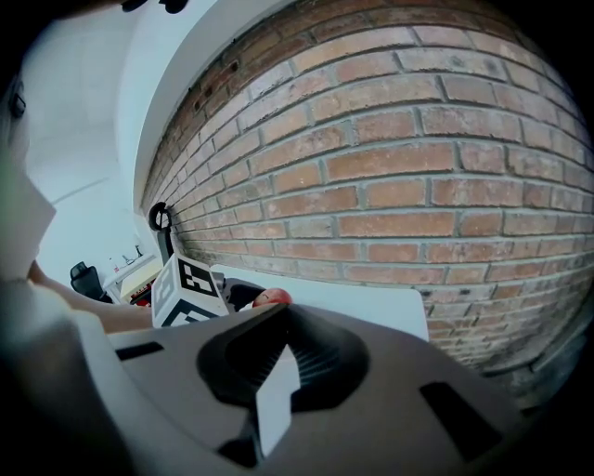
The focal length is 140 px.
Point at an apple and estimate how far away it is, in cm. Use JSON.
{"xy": [273, 297], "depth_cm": 23.2}
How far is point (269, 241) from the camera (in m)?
0.396
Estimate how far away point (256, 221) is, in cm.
38.7
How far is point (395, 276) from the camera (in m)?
0.262
